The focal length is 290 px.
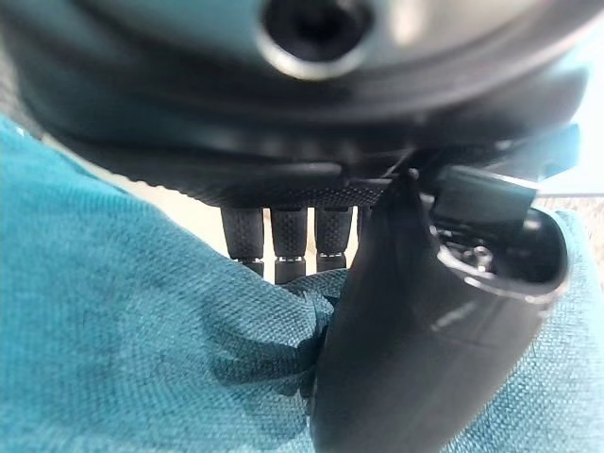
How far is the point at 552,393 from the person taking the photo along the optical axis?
0.089 metres

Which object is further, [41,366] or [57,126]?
[41,366]

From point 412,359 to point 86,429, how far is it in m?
0.092

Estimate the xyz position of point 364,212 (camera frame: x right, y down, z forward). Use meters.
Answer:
(0.018, -0.009, 0.102)

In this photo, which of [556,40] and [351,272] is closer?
[556,40]

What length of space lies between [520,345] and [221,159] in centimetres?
8.3

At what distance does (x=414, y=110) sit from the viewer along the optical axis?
0.057 meters

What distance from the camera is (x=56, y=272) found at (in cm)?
9.0

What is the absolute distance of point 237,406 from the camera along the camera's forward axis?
75mm

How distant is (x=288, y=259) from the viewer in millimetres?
146

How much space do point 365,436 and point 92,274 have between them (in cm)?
9.3

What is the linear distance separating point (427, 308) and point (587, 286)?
0.253 feet

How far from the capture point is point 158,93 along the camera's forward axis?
0.179ft

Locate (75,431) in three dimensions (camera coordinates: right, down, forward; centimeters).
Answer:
(-6.8, 5.5, 7.9)

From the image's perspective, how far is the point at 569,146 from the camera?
7.1 centimetres

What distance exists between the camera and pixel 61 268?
90mm
